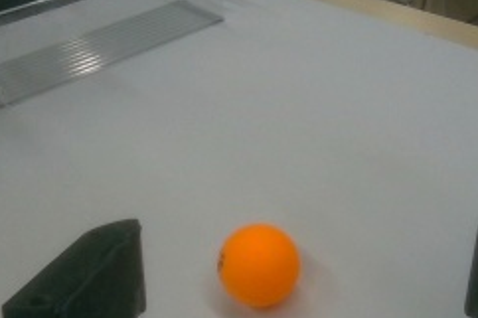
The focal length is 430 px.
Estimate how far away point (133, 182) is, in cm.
29.9
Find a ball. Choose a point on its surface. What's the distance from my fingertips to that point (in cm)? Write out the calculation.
Where the fingertips would meet: pixel (299, 238), depth ~ 11.2 cm
Ball: pixel (259, 265), depth ~ 19.9 cm
Forward = object depth - fingertip depth = 19.9 - 11.2 = 8.7 cm
Right of the fingertips ~ -1.2 cm
Down from the fingertips ~ 1.8 cm
Straight-line distance = sqrt(forward**2 + right**2 + down**2) = sqrt(8.7**2 + (-1.2)**2 + 1.8**2) = 9.0 cm
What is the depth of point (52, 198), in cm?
29.2
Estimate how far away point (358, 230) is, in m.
0.256
